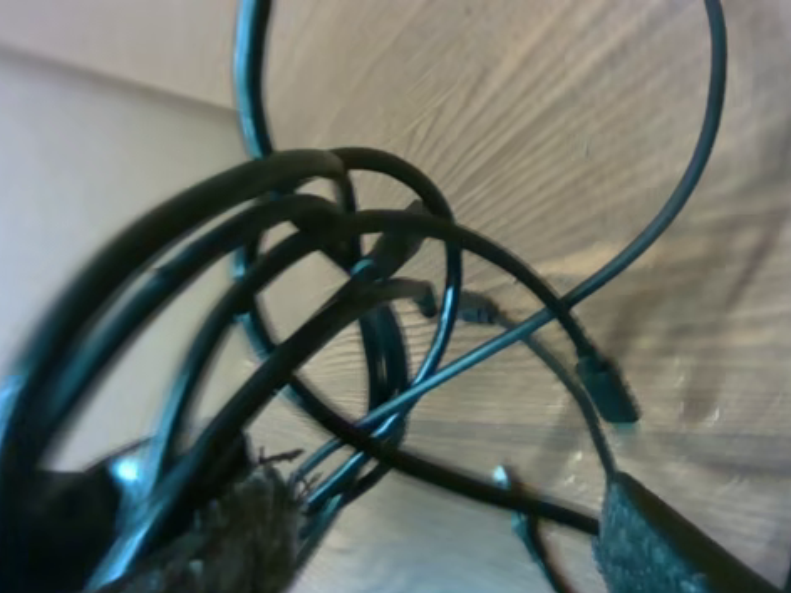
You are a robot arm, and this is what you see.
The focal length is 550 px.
how far away is the plug at pixel (622, 412) from the camera in this shot
Answer in metres. Just the number.
Answer:
0.200
Left or right: where is the plug at pixel (622, 412) relative to the jaws?
Answer:
right
